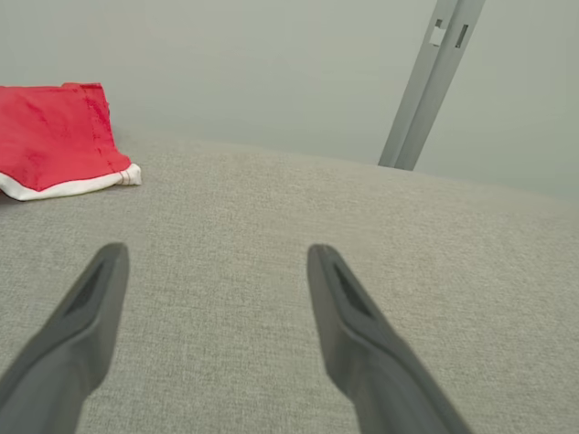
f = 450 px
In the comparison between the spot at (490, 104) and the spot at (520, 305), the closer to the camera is the spot at (520, 305).
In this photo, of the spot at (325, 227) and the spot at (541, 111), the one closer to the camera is the spot at (325, 227).
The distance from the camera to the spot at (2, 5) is 24 inches.
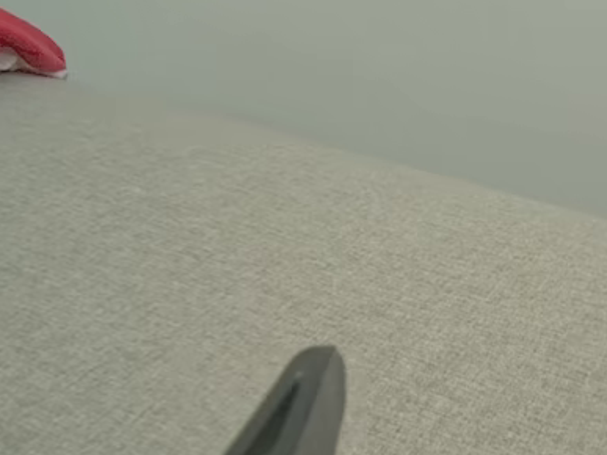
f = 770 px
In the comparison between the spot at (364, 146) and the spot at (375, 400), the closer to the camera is the spot at (375, 400).
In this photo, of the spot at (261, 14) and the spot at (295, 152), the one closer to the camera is the spot at (295, 152).
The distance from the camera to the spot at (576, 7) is 23 inches.
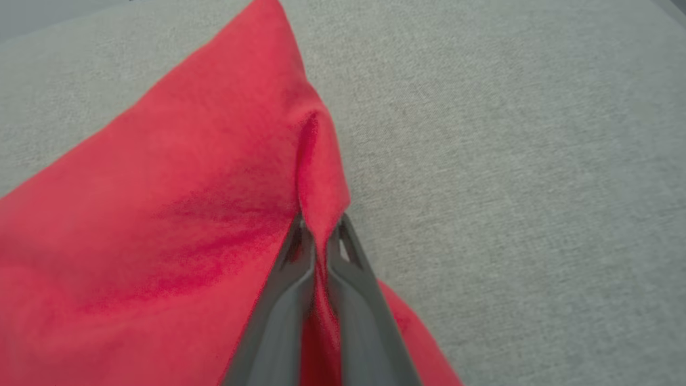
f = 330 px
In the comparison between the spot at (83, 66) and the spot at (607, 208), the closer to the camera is the spot at (607, 208).
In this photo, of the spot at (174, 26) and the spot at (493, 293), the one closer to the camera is the spot at (493, 293).
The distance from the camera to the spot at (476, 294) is 6 inches.
